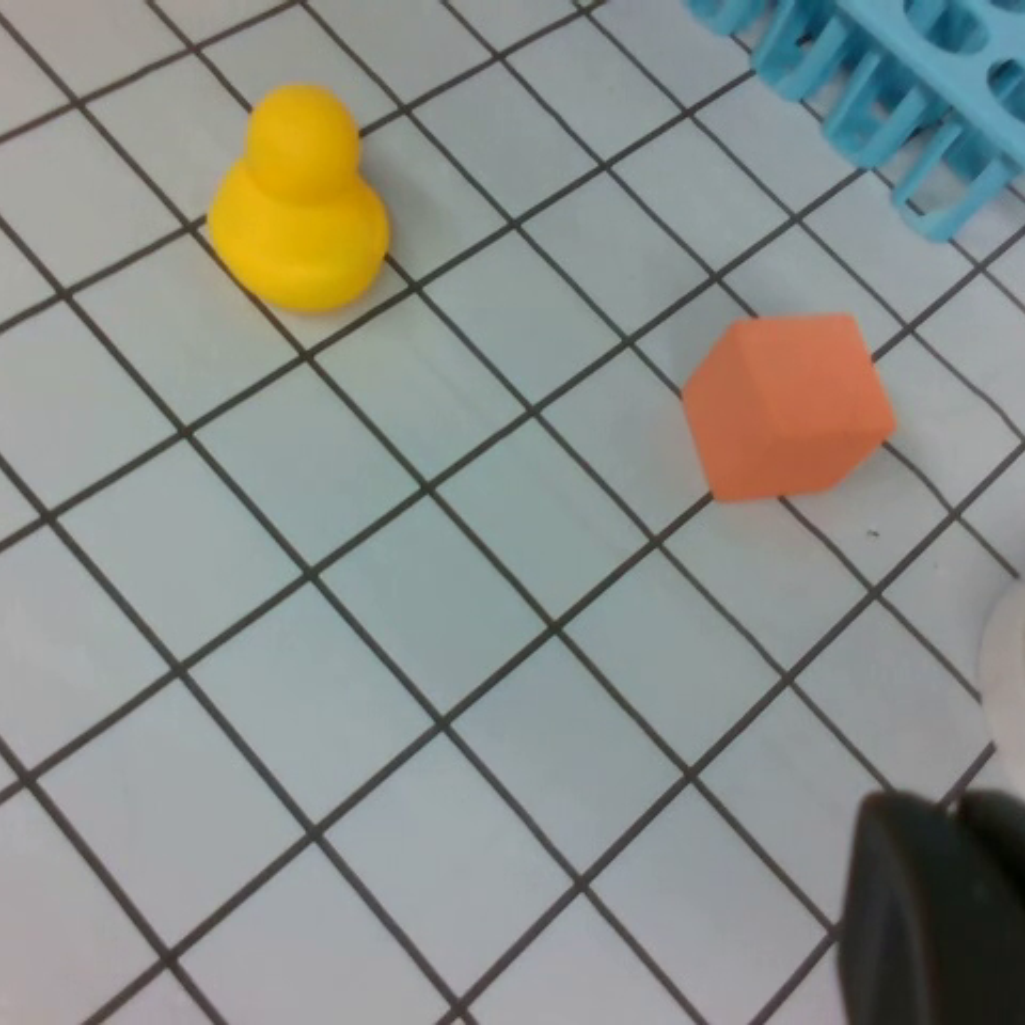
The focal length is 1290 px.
Q1. If I pad the canvas so the yellow duck ends up centred, which side needs no padding, right or left?
A1. right

Q2. If the small orange block near (784, 404) and the yellow duck were packed in a box in reverse order from how the photo shows them, which side would the small orange block near (784, 404) be on, left or right?
A2. left

Q3. Ranked by vertical place in the image, with rank 1 nearest the top edge, which of the yellow duck or the small orange block near (784, 404) has the higher-numbered rank?
A3. the small orange block

Q4. Rotate this image 180 degrees: would the yellow duck then appear lower than the small orange block near (784, 404)?
A4. yes

